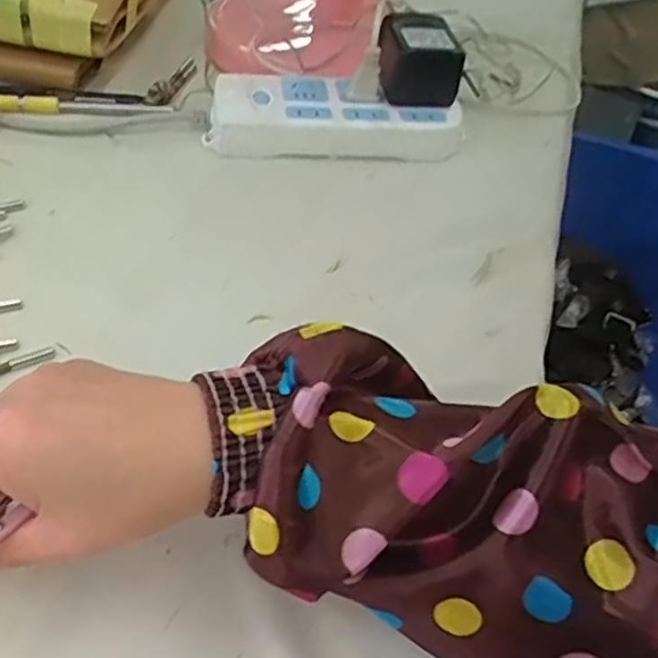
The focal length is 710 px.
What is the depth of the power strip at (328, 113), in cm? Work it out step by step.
Edges: (209, 115), (461, 121)
Physical size ≈ 19.4 cm
Apparent size = sqrt((461 - 209)^2 + (121 - 115)^2) = 252 px
Depth = focal length * physical size / apparent size = 710 * 19.4 / 252 = 54.7 cm
